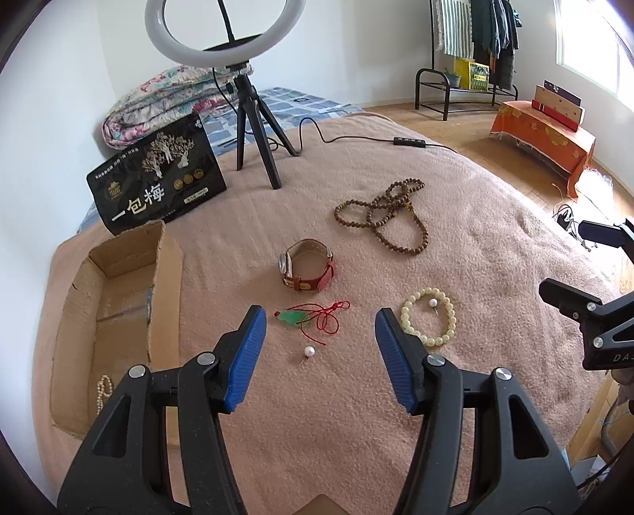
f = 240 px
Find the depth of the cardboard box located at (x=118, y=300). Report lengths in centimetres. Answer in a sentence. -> In this image, the depth of the cardboard box located at (x=118, y=300) is roughly 24.8 centimetres.
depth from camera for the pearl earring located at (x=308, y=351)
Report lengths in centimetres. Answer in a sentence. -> The pearl earring located at (x=308, y=351) lies at roughly 19.5 centimetres from the camera.
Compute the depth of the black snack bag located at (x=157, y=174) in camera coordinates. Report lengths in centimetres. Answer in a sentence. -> Relative to the camera, the black snack bag located at (x=157, y=174) sits at a depth of 33.1 centimetres.
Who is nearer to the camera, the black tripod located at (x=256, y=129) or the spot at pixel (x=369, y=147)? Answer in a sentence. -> Between the black tripod located at (x=256, y=129) and the spot at pixel (x=369, y=147), the one that comes first in depth is the black tripod located at (x=256, y=129).
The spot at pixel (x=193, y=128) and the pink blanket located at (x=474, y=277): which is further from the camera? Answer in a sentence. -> Of the spot at pixel (x=193, y=128) and the pink blanket located at (x=474, y=277), the more distant from the viewpoint is the spot at pixel (x=193, y=128).
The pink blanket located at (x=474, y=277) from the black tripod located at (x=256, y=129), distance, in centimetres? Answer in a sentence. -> The vector from the pink blanket located at (x=474, y=277) to the black tripod located at (x=256, y=129) has a length of 37.5 centimetres.
